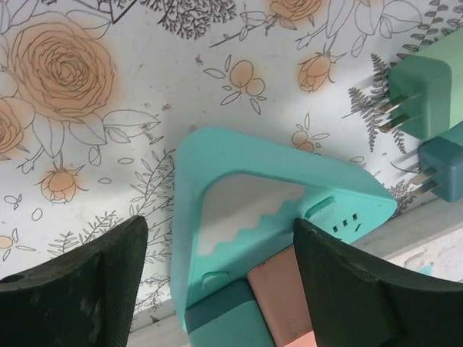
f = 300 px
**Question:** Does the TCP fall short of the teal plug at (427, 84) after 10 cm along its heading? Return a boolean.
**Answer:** False

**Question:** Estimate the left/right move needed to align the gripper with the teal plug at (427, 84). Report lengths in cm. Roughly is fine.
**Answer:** right 10

